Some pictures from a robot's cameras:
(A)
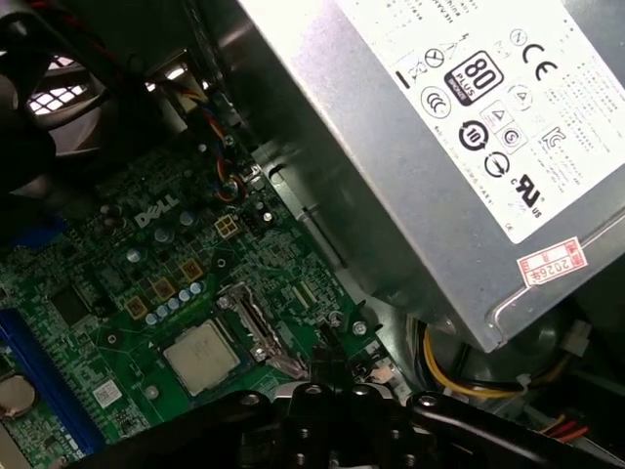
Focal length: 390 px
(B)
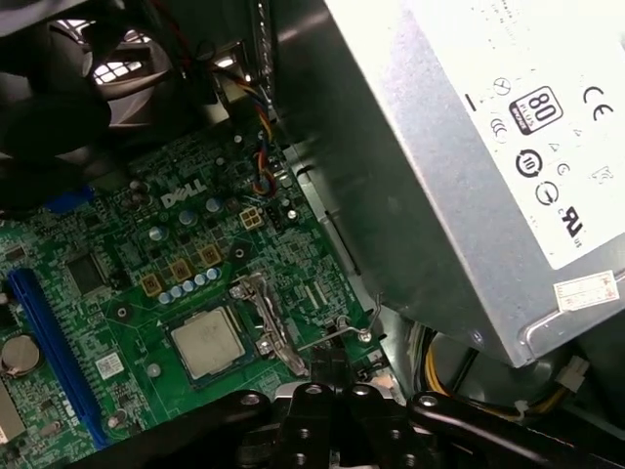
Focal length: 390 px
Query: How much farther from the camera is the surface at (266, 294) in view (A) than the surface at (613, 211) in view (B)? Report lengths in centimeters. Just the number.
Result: 13.4
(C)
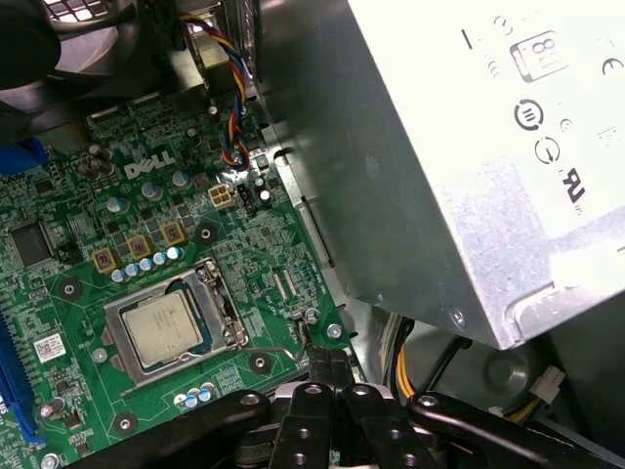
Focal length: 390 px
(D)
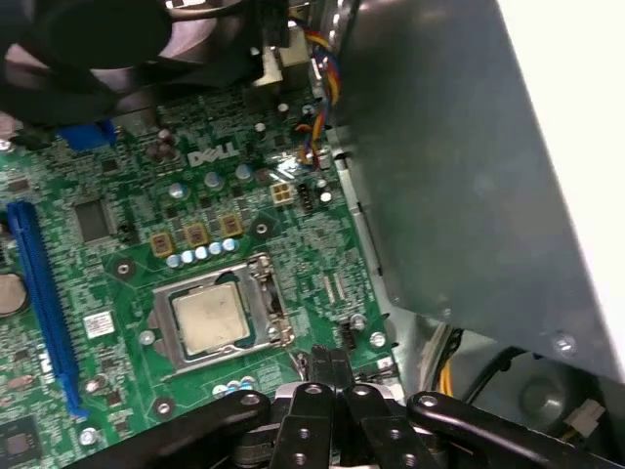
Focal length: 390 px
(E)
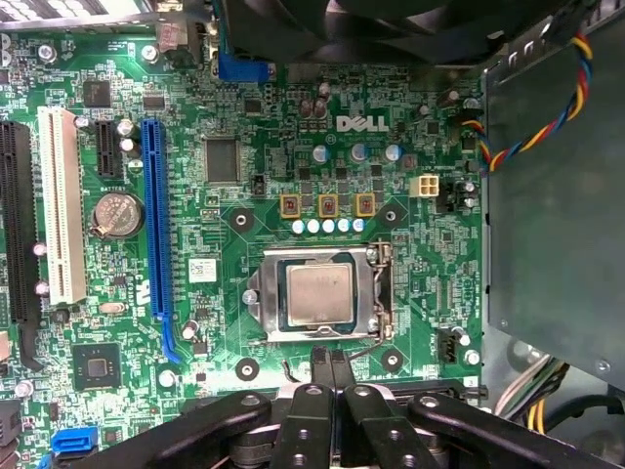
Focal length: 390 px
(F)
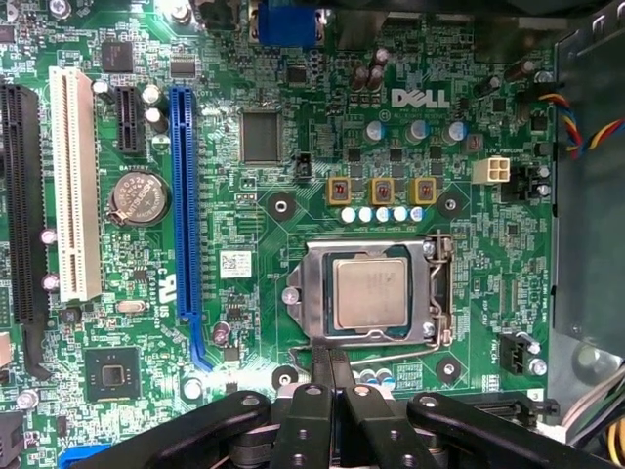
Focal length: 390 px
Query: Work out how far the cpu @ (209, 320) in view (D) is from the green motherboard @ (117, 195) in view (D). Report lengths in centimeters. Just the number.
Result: 8.4
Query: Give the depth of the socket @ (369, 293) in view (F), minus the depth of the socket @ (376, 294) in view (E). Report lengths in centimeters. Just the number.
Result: -3.3
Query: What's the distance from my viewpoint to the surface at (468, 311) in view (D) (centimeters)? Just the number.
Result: 13.3
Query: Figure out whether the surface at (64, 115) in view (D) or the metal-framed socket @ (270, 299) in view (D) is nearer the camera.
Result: surface at (64, 115) in view (D)
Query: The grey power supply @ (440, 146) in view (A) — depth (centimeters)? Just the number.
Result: 8.6
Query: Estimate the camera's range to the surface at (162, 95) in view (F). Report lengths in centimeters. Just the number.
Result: 14.9
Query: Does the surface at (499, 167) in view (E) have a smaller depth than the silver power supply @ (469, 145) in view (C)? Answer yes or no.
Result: No.
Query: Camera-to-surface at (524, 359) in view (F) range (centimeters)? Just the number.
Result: 17.1
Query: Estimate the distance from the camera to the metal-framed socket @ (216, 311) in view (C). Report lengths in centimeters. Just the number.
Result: 20.7
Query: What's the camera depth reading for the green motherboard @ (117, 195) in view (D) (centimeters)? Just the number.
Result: 20.7
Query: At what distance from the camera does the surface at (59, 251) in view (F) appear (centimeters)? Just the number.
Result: 14.4
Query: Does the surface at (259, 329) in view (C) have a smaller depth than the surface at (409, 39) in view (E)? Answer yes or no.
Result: No.
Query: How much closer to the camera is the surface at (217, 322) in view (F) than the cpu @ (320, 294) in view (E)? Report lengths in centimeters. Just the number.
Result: 2.6
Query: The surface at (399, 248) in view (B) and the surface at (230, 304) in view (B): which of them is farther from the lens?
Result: surface at (230, 304) in view (B)
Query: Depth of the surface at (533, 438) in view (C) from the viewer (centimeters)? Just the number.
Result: 8.8
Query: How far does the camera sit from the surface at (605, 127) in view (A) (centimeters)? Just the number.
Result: 8.8
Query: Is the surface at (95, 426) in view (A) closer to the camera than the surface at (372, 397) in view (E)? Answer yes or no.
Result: No.
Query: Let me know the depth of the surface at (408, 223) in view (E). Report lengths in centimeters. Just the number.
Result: 20.2
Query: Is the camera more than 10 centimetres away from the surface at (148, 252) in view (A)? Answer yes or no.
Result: Yes.
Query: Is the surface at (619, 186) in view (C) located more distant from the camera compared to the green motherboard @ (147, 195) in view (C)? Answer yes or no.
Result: No.
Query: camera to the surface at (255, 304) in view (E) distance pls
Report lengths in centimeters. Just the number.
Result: 19.5
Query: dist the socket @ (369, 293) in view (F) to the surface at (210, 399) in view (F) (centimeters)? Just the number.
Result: 8.4
